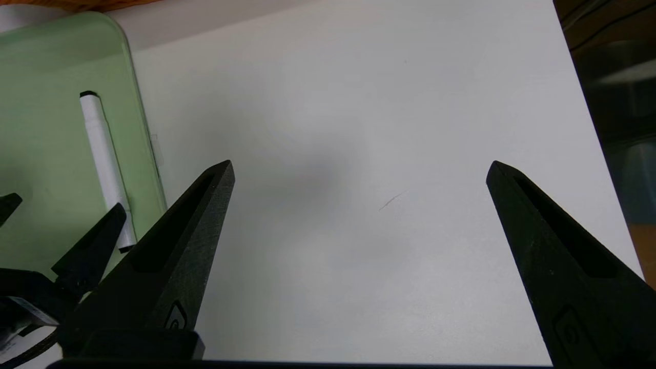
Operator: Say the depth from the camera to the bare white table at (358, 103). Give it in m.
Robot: 0.315 m
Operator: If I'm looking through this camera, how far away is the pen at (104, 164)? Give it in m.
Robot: 0.296 m
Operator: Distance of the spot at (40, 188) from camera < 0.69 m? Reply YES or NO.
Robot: YES
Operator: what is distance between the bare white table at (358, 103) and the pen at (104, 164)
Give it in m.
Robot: 0.237 m
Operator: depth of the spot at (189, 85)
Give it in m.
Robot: 0.318 m
